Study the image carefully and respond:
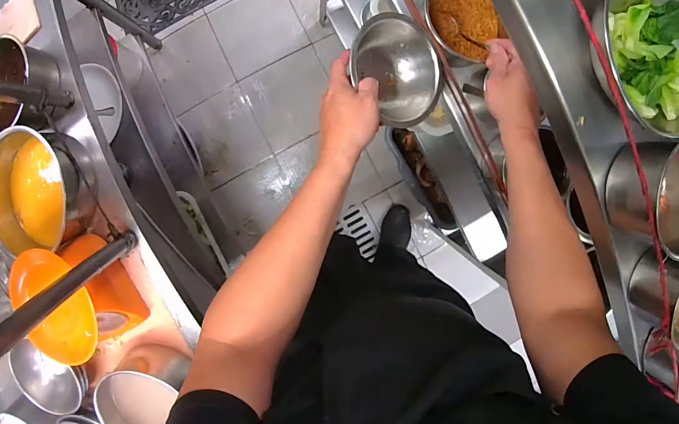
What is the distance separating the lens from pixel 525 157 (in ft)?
1.42

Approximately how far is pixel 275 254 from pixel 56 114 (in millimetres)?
462

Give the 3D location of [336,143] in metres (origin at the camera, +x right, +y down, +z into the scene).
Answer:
(-0.004, -0.077, 0.440)

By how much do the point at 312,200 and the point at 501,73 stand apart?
27.7cm

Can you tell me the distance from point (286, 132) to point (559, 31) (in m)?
1.23

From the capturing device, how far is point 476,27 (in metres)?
0.58

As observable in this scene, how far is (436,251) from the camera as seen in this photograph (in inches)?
63.32

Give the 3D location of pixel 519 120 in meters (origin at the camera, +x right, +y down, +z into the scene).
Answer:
(0.215, -0.111, 0.434)

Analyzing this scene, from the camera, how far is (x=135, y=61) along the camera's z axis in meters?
1.07

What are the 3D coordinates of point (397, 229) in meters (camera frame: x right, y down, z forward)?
(0.225, 0.070, 1.537)

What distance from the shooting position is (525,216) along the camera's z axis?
16.39 inches

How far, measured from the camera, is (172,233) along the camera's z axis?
85.2 centimetres

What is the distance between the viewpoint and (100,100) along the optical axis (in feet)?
2.71

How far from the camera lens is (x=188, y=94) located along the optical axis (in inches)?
55.44

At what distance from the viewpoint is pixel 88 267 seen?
428 mm
